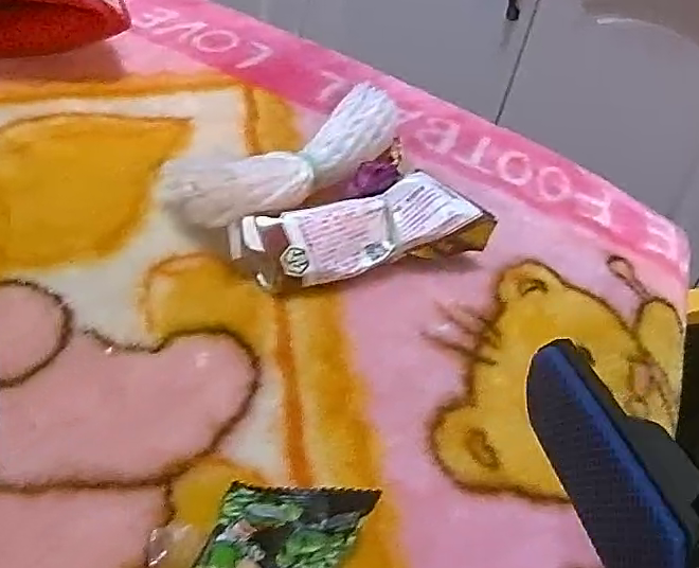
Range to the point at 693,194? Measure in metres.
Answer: around 0.827 m
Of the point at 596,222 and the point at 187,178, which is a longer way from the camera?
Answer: the point at 596,222
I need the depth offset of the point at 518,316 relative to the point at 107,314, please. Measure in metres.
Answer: around 0.066 m
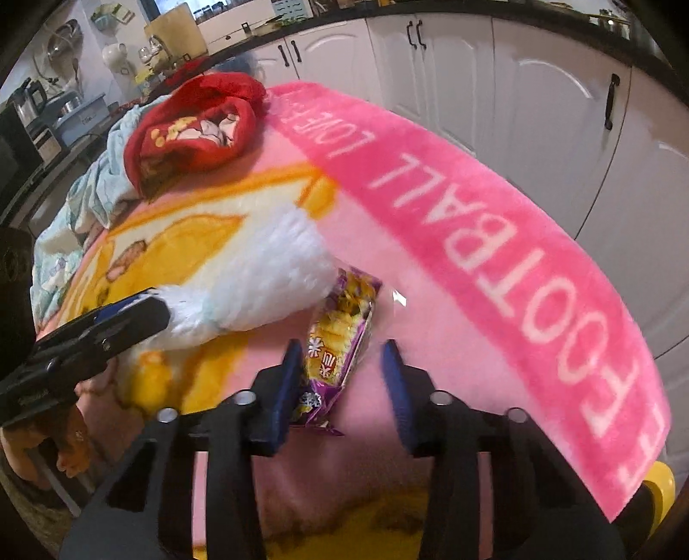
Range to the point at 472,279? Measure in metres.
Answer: around 0.129 m
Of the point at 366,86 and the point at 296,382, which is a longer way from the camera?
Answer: the point at 366,86
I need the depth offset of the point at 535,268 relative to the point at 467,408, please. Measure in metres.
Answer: around 0.052 m
